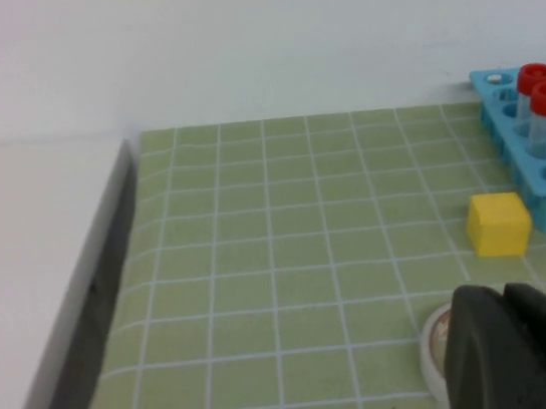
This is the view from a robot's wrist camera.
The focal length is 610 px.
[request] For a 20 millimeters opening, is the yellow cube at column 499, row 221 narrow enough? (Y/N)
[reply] N
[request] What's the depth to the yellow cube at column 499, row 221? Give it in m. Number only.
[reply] 0.476
